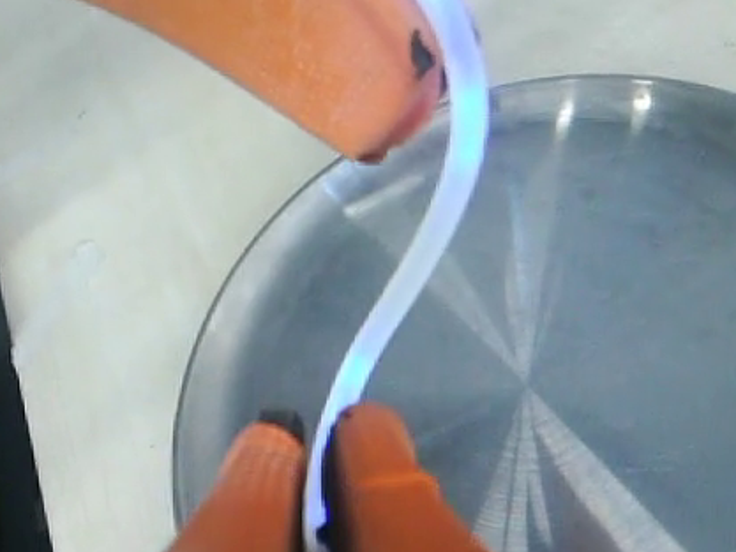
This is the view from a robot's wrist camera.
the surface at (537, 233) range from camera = 13.0 in.
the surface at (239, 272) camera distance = 13.9 in.
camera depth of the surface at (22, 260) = 16.8 in.
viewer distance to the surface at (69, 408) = 14.3 in.
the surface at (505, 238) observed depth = 13.1 in.
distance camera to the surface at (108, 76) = 19.4 in.
